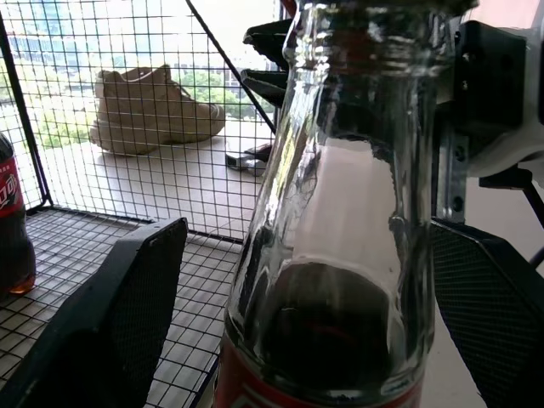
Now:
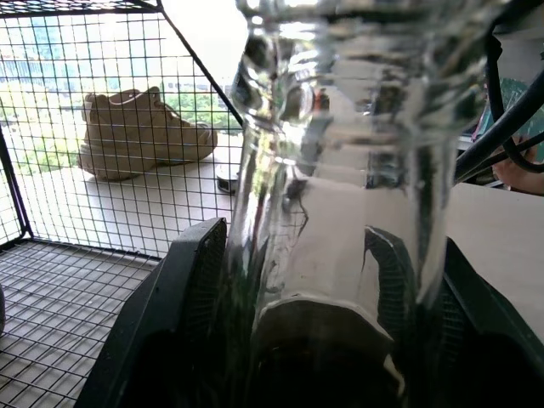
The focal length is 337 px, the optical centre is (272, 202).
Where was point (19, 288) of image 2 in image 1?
[44, 249]
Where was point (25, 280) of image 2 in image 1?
[49, 243]
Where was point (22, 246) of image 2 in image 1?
[43, 212]
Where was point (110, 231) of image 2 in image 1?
[125, 200]
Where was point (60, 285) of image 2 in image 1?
[81, 247]
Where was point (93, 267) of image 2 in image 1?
[110, 232]
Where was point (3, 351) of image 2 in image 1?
[36, 300]
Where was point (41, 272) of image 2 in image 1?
[63, 236]
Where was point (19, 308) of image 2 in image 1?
[46, 266]
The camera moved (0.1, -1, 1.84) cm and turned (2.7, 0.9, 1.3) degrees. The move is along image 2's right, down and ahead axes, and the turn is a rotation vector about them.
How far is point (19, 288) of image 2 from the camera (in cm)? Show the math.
Match in image 1: (44, 249)
Lens distortion: too large to triangulate
Depth ~ 25.7 cm
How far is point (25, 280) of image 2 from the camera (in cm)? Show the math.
Match in image 1: (49, 243)
Lens distortion: too large to triangulate
Depth ~ 26.8 cm
